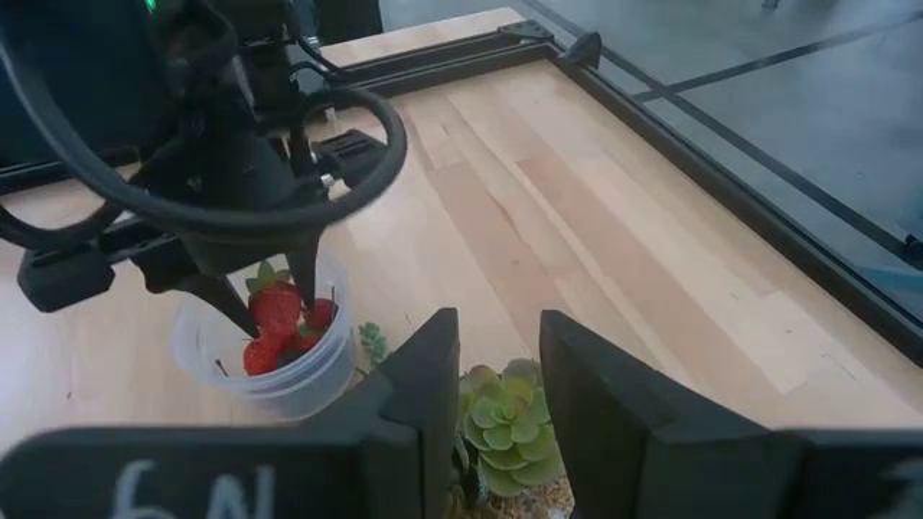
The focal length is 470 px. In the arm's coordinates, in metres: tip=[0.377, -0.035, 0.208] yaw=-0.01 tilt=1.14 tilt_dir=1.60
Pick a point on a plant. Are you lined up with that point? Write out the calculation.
Plant: at (502, 423)
Going straight down, the gripper lands: below the image
Gap right in the image ≈ 0.001 m
Gap up in the image ≈ 0.044 m
Image right, in the arm's axes = (cos(yaw), sin(yaw)) = (cos(-0.01), sin(-0.01)) = (1.000, -0.010)
Image up, in the arm's axes = (-sin(yaw), cos(yaw)) = (0.010, 1.000)
Move = gap right * image right + gap up * image up = 0.001 * (1.000, -0.010) + 0.044 * (0.010, 1.000) = (0.001, 0.044) m
New position = tip + move = (0.377, -0.035) + (0.001, 0.044) = (0.378, 0.009) m
Length of the move = sqrt(0.001^2 + 0.044^2) = 0.044 m
Lined up (within 0.02 m)? 0.044 >= 0.02, so no
